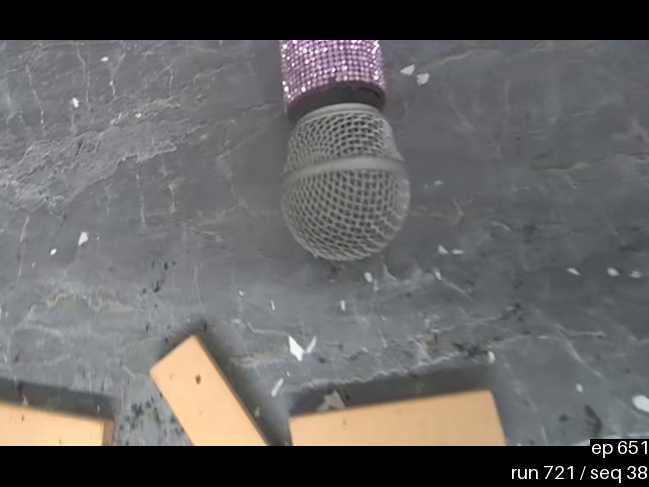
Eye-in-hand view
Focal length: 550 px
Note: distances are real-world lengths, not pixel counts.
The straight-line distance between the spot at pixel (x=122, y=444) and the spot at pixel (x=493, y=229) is eighteen centimetres.
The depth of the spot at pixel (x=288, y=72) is twenty-three centimetres.
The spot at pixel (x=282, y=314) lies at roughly twenty-five centimetres from the camera.
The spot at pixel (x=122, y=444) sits twenty-three centimetres from the camera.
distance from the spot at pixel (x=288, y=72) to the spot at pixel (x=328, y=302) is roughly nine centimetres
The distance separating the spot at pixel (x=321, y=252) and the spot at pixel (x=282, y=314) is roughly four centimetres.
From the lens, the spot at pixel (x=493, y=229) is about twenty-six centimetres away.
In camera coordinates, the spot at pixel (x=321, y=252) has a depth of twenty-three centimetres.
